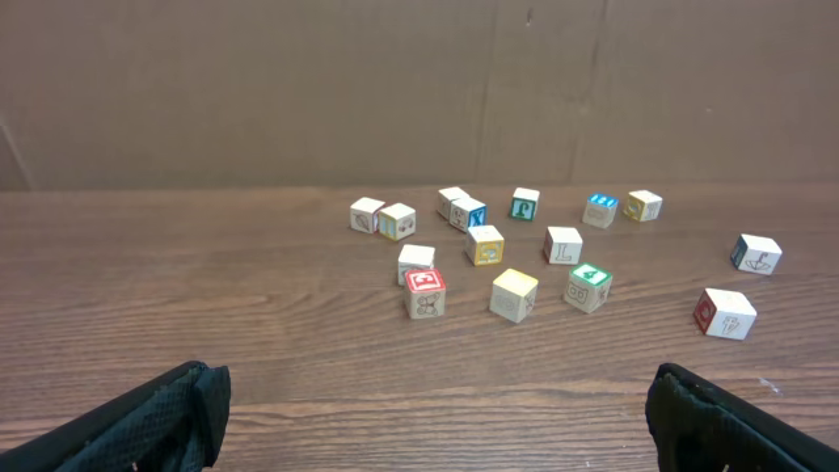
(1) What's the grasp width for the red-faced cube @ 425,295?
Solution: 32 millimeters
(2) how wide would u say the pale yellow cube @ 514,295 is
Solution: 39 millimeters
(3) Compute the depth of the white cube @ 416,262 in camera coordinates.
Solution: 394 millimeters
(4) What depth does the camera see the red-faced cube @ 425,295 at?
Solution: 358 millimeters
